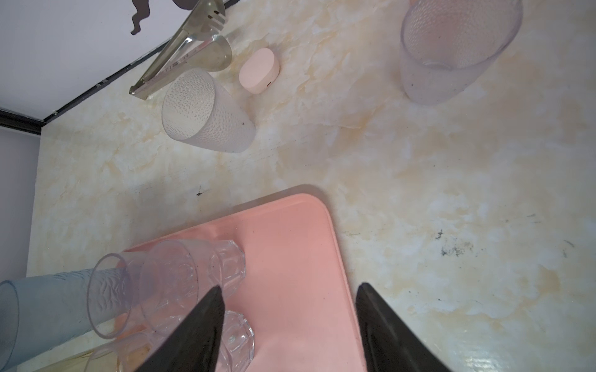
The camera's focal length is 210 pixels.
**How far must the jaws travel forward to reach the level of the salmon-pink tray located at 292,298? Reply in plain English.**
97 mm.

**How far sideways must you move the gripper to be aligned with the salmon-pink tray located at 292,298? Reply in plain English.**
Maybe 6 mm right.

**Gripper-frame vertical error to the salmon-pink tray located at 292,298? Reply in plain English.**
144 mm down in the tool frame.

